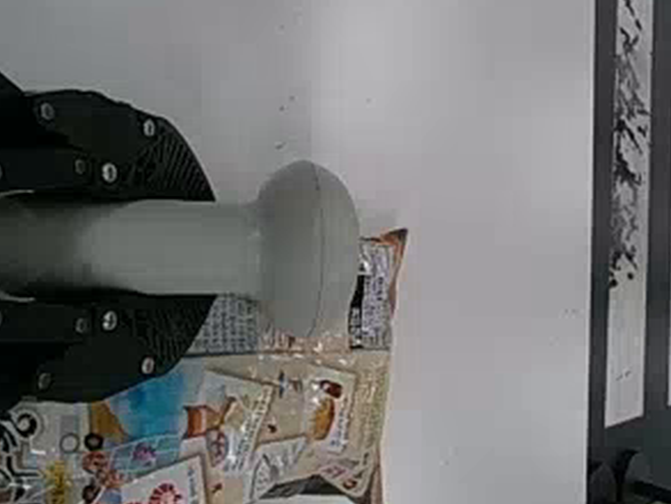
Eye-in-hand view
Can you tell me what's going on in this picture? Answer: A black robotic gripper holds a pale grey object with a rounded end above a white surface, with a colorful printed plastic package lying below it.
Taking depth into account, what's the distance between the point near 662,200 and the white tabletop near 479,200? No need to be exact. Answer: About 2648 mm
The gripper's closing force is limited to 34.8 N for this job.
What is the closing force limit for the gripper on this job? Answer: The closing force is limited to 34.8 N.
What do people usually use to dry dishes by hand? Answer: A dish towel
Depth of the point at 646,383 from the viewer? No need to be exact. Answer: About 2386 mm
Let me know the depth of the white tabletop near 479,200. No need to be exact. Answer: About 410 mm
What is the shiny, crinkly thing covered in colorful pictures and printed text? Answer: It is a printed plastic package.
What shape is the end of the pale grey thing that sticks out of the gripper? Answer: It is a wide, rounded knob, a bit like a mushroom cap.
